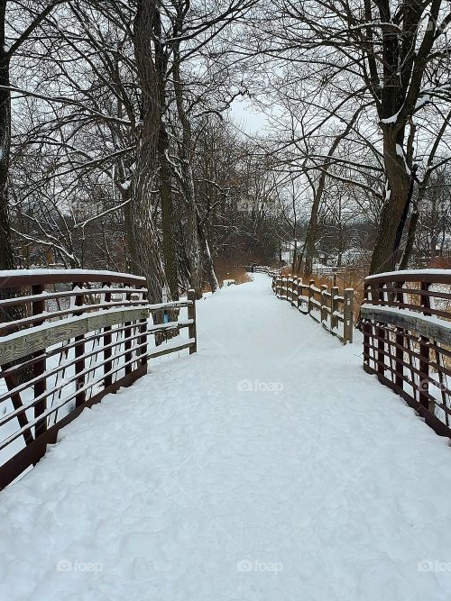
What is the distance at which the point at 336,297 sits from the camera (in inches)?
469

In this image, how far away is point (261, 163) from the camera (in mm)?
13142

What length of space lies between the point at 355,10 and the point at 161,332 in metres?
7.11

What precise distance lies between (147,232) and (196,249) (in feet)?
49.3

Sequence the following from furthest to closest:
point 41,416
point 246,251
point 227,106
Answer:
point 246,251 > point 227,106 > point 41,416

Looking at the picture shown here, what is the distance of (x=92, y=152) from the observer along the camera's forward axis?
13.3m

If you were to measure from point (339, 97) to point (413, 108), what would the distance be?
2.22 metres

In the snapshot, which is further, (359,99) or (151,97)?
(359,99)

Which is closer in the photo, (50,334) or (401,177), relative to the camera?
(50,334)

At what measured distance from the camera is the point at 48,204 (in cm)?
1321

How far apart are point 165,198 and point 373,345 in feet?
27.2

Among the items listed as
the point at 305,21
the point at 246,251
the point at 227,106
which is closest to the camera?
the point at 305,21

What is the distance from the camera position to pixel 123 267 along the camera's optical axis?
101 feet

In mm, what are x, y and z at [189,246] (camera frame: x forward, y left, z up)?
(27649, 1764, 2662)

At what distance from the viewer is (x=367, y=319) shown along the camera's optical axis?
7593mm

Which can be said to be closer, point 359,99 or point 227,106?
point 359,99

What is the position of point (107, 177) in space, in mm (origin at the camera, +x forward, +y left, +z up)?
(15541, 3264, 3383)

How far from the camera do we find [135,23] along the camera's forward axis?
33.2 ft

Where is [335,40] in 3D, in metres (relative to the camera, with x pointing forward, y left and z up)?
(9.45, -1.86, 4.37)

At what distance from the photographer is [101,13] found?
35.8 ft

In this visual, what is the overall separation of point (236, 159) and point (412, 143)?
4147mm

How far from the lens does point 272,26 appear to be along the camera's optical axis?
9.92 m

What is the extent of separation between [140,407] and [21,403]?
4.89 ft
